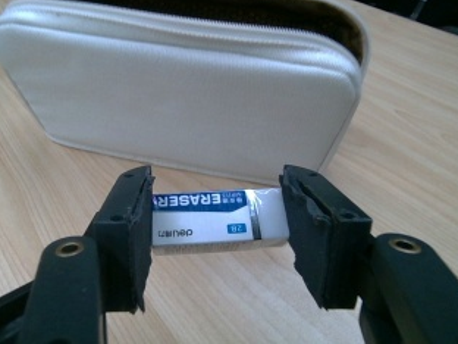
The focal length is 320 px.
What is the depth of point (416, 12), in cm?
187.5
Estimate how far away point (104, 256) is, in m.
0.07
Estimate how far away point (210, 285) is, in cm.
17.6
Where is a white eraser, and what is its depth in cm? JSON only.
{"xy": [215, 224], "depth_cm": 9.5}
